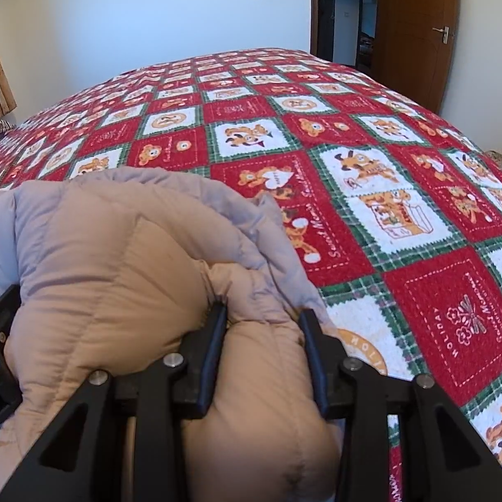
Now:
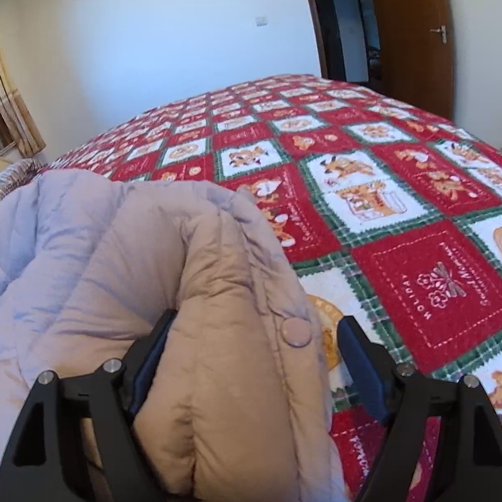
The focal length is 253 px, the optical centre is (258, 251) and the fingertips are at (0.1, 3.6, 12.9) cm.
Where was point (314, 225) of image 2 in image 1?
[341, 237]
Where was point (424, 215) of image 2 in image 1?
[450, 239]
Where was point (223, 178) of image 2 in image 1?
[219, 159]
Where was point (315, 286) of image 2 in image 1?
[349, 319]
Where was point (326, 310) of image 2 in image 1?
[363, 349]
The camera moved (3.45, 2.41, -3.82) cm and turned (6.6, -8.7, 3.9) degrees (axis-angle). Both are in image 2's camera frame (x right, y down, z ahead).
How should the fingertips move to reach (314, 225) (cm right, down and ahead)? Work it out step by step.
Match in image 1: (341, 237)
Lens distortion: small
With the camera's turn undone = (341, 237) rotated by (-6.6, 8.7, -3.9) degrees = (386, 259)
Parallax in x = 386 - 314 = 72 px
Pixels from centre = 386 - 258 = 128 px
Depth = (focal length × move right - pixels from centre × move ahead) / parallax = (253 × 3.45 - 128 × (-3.82)) / 72 = (872.85 - (-488.96)) / 72 = 1361.81 / 72 = 18.9 cm
Right of the camera = (x - centre x) × depth / focal length = (314 - 258) × 18.9 / 253 = 4.2 cm
Down from the camera = (y - centre y) × depth / focal length = (225 - 251) × 18.9 / 253 = -1.9 cm
From the fingertips = (right, down, depth) - fingertips = (4.2, -1.9, 18.9) - (0.1, 3.6, 12.9) = (4.1, -5.5, 6.0) cm
Between the fingers? no
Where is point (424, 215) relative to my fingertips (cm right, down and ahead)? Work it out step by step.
Match in image 1: (450, 239)
Lens distortion: too large to triangulate
Estimated depth ≈ 16.7 cm
Right of the camera ≈ 13.1 cm
Down from the camera ≈ -2.8 cm
From the fingertips = (right, down, depth) - fingertips = (13.1, -2.8, 16.7) - (0.1, 3.6, 12.9) = (13.0, -6.4, 3.8) cm
Between the fingers? no
